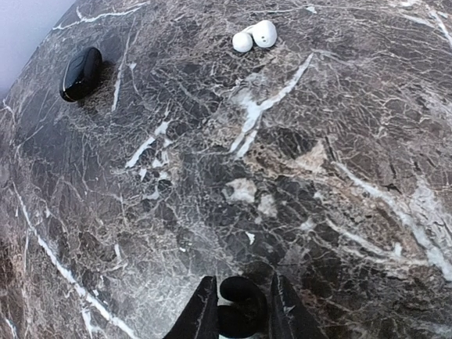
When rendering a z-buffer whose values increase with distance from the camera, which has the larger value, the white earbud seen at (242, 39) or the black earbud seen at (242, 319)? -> The white earbud
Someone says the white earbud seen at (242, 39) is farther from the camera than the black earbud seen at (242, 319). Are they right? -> Yes
